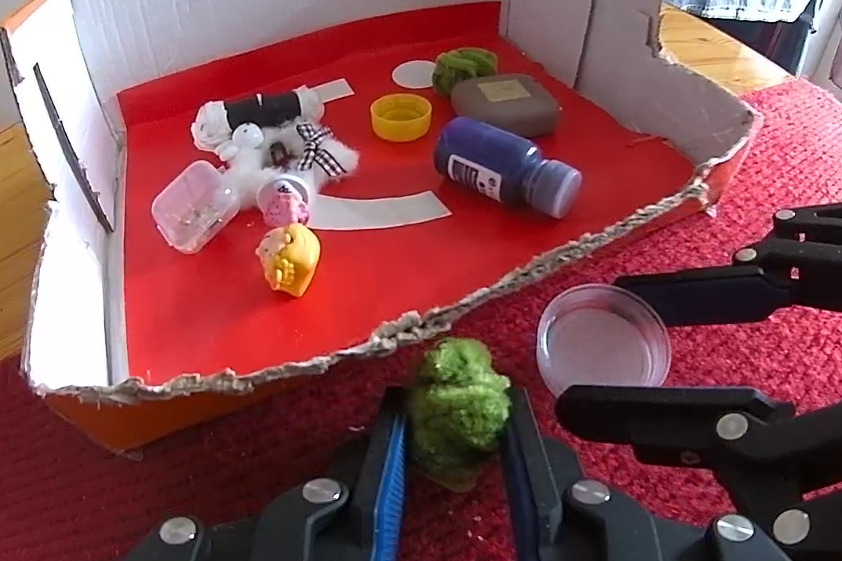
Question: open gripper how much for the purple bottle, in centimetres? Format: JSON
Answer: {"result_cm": 2.8}

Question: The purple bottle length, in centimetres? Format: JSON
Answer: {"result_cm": 6.0}

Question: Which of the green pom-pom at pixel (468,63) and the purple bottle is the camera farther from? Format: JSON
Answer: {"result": "green pom-pom"}

